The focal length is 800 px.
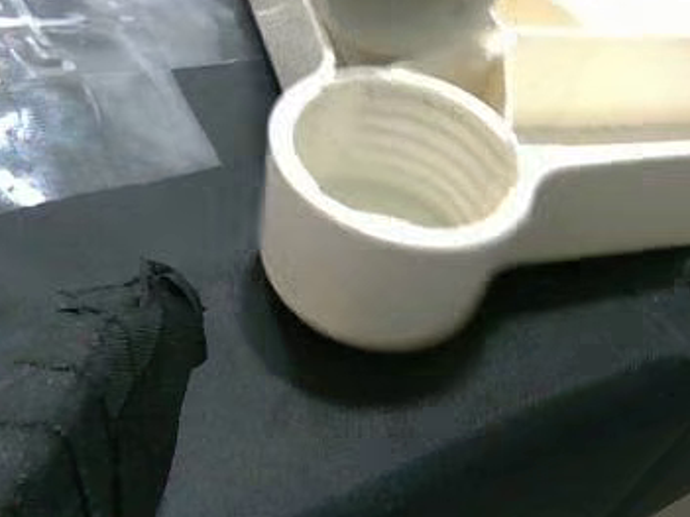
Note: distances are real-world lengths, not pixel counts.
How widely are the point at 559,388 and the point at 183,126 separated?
120 millimetres

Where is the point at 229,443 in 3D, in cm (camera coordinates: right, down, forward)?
(-2.2, 3.5, 15.6)

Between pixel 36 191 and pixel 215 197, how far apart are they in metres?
0.042

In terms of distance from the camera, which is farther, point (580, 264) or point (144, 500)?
point (580, 264)

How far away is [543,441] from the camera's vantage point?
6.96 inches

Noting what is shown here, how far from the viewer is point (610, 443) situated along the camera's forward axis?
190 millimetres

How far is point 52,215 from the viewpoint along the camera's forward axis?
0.189 m

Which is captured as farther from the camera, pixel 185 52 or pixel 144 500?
pixel 185 52

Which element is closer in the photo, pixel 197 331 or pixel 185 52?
pixel 197 331

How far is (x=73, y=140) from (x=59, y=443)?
0.507ft

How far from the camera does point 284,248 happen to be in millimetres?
174

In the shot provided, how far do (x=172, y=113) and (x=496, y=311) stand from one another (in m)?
0.104

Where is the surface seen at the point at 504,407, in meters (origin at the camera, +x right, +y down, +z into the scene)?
(0.035, 0.033, 0.175)

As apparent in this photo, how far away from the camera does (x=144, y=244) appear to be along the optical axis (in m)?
0.187

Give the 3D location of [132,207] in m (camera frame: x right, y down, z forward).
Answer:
(-0.051, -0.012, 0.195)

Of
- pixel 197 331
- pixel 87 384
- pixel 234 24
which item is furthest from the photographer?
pixel 234 24

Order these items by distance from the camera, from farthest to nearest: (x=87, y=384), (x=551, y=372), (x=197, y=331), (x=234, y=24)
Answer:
(x=234, y=24) > (x=551, y=372) > (x=197, y=331) > (x=87, y=384)

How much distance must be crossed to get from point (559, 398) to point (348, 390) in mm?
49

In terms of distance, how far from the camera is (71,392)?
0.072m

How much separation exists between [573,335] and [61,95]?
14.9 cm

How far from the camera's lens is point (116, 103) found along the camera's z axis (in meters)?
0.221

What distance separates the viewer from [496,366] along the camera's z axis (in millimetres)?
182

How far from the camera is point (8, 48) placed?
231 mm
